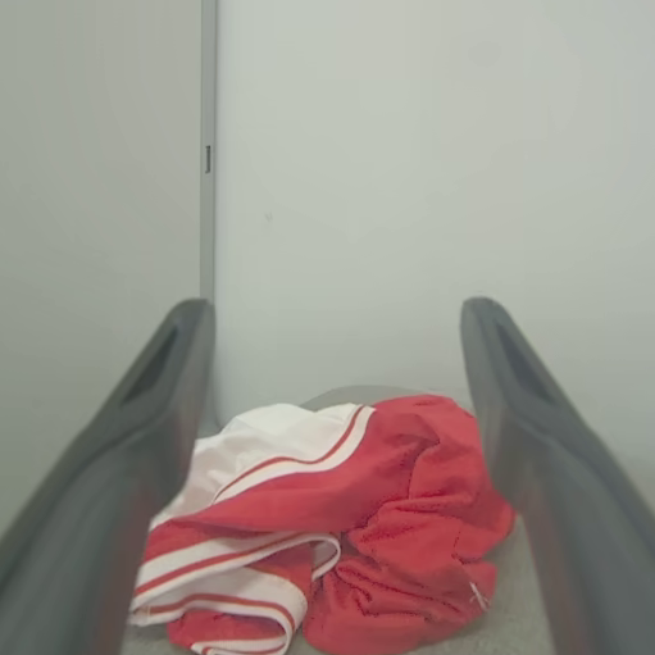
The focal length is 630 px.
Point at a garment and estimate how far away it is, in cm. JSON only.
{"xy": [333, 532], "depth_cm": 33.7}
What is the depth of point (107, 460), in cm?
7.4
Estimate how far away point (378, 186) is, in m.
0.768
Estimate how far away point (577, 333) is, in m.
0.683
